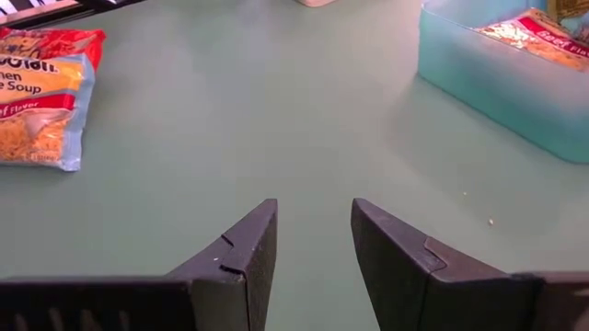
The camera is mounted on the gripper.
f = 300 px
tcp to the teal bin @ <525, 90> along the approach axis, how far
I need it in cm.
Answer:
13.5 centimeters.
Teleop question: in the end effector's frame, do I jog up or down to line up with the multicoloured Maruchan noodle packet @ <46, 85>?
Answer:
Up.
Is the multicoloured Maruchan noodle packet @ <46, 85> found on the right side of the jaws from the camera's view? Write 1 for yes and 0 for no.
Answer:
0
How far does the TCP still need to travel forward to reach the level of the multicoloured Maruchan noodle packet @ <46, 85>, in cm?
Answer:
18.9 centimeters.
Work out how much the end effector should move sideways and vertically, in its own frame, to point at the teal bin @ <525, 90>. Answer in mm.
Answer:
Right: 164 millimeters; up: 30 millimeters.
